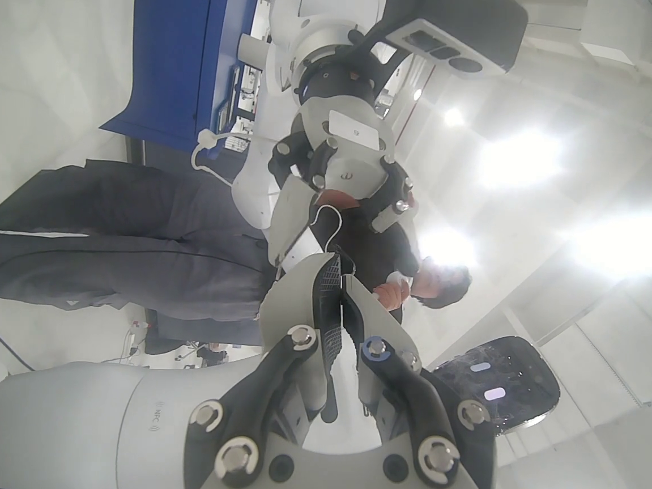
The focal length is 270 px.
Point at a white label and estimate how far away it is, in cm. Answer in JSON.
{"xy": [346, 127], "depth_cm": 18.4}
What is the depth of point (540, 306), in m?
4.831
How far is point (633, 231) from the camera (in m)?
3.708
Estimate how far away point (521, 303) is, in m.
5.123
